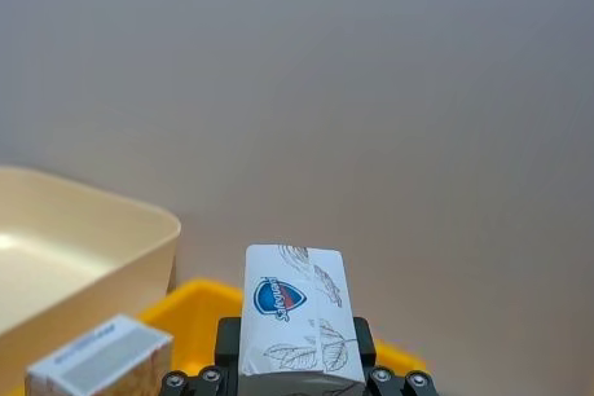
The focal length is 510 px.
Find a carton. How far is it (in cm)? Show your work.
Pixel: (302, 374)
Edge pixels: (240, 344), (355, 348)
Size in the image = sqrt((355 - 240)^2 + (348 - 344)^2) = 115 px
Real size ≈ 3.3 cm
Distance = focal length * real size / size in the image = 510 * 3.3 / 115 = 14.6 cm
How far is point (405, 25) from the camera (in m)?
0.361
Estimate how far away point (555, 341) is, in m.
0.375
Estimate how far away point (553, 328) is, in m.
0.373
